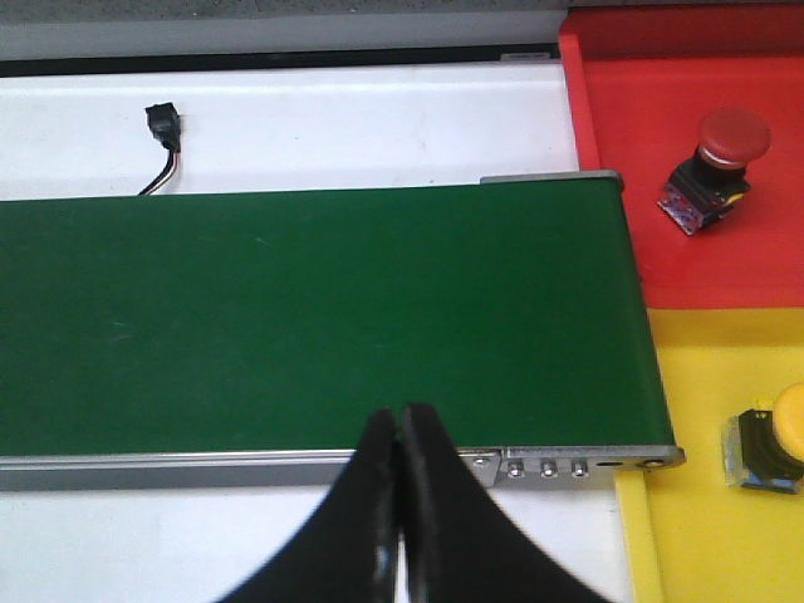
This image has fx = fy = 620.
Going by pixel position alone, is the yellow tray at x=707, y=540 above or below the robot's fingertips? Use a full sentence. In the shot, the yellow tray at x=707, y=540 is below the robot's fingertips.
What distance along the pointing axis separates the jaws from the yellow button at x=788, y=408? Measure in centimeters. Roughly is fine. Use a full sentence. Looking down the gripper's axis, the fingertips are behind the yellow button at x=788, y=408 by 14 centimeters.
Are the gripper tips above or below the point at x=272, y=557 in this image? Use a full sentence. In the image, the gripper tips are above the point at x=272, y=557.
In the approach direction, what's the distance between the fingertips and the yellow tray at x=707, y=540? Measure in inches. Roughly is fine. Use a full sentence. The axial distance from the jaws to the yellow tray at x=707, y=540 is 6 inches.
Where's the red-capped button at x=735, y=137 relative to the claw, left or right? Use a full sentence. In this image, the red-capped button at x=735, y=137 sits on the gripper's right.
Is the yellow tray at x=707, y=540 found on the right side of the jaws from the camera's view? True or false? true
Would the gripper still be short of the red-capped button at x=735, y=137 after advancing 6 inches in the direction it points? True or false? true
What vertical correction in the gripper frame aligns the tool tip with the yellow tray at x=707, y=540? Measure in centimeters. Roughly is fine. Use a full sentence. For the arm to point straight at the yellow tray at x=707, y=540, its up/down shift in the gripper frame is 16 centimeters down.
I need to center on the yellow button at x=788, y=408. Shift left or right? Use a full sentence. The side of the gripper that the yellow button at x=788, y=408 is on is the right.
